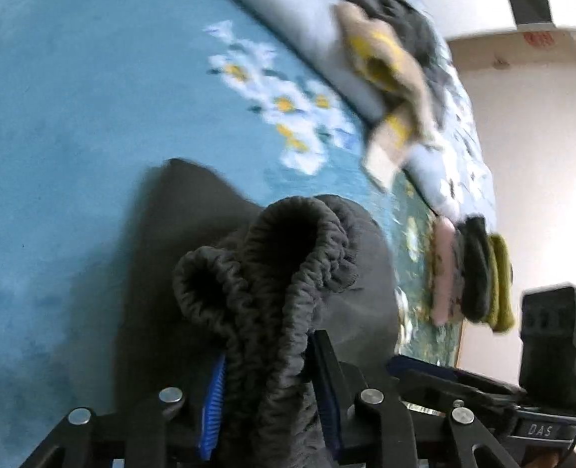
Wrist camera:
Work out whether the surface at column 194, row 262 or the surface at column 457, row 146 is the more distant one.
The surface at column 457, row 146

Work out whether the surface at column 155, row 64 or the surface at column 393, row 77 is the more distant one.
The surface at column 393, row 77

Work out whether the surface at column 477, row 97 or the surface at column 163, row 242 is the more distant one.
The surface at column 477, row 97

